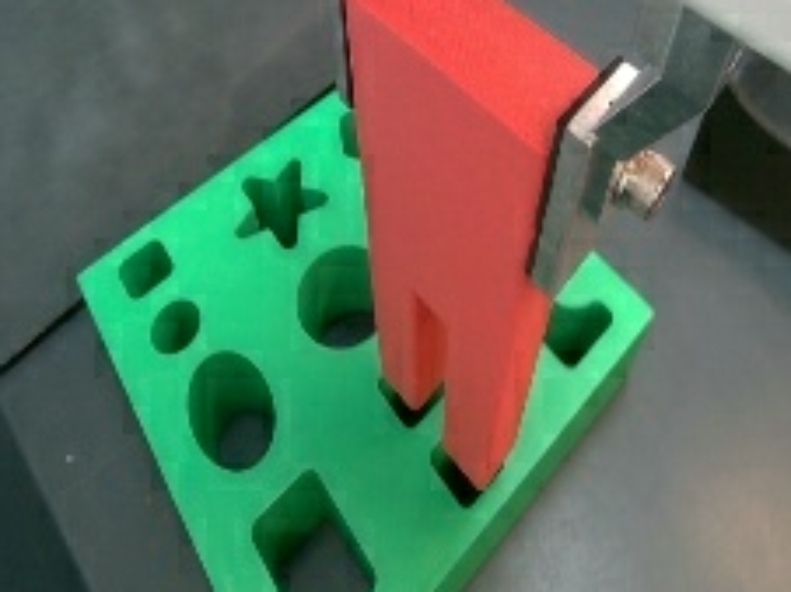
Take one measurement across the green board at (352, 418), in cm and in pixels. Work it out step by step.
Physical size ≈ 24.4 cm
Endpoints: (128, 239), (497, 534)
Apparent size = sqrt((497 - 128)^2 + (534 - 239)^2) = 472 px
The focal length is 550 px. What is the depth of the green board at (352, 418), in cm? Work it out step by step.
Distance = focal length * physical size / apparent size = 550 * 24.4 / 472 = 28.4 cm
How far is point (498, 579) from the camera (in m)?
0.279
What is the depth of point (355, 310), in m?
0.356
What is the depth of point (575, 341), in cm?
32.2
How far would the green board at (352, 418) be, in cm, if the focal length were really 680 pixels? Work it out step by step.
Distance = focal length * physical size / apparent size = 680 * 24.4 / 472 = 35.2 cm
